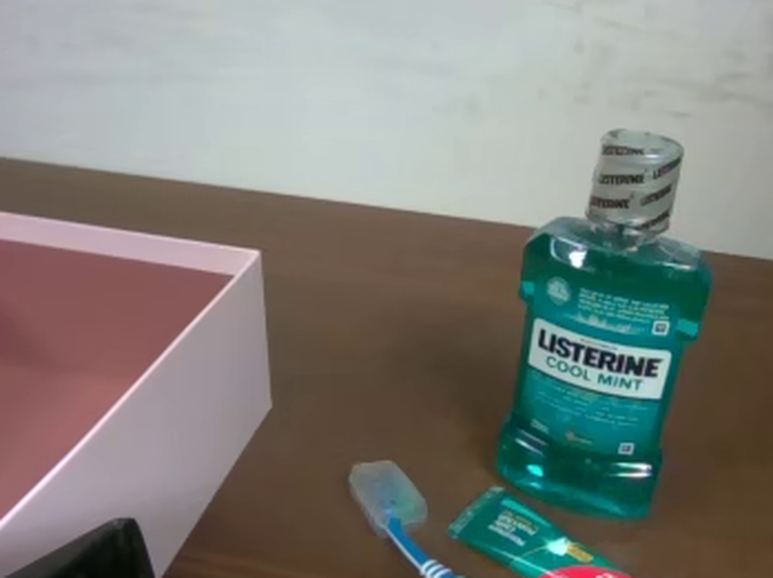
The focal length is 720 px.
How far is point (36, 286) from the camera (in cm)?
36.1
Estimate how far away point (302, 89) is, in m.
0.598
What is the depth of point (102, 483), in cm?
23.5
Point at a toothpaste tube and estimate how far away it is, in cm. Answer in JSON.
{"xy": [499, 528], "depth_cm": 31.2}
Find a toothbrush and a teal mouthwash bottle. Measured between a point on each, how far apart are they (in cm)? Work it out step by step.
Toothbrush: at (382, 488), depth ≈ 32.8 cm
Teal mouthwash bottle: at (614, 277), depth ≈ 27.7 cm
Gap across the image ≈ 13.6 cm
Depth gap = 32.8 - 27.7 = 5.1 cm
Total distance = √(gap across the image² + depth gap²) = √(13.6² + 5.1²) = 14.5 cm
